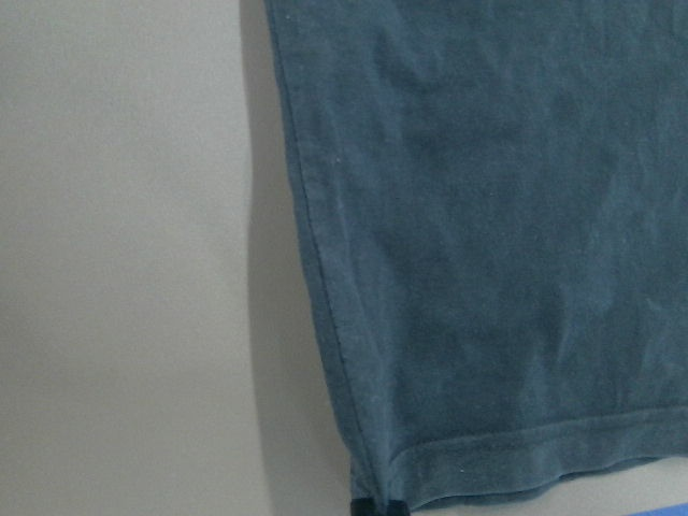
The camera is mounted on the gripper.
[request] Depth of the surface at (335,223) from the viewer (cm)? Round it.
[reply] 18 cm
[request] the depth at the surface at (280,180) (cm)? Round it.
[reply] 18 cm
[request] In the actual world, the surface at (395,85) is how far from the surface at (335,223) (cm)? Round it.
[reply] 6 cm
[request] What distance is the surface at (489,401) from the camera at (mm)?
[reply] 200 mm
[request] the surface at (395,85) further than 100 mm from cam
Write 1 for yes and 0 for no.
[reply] 1
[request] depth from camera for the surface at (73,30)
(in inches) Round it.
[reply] 7 in
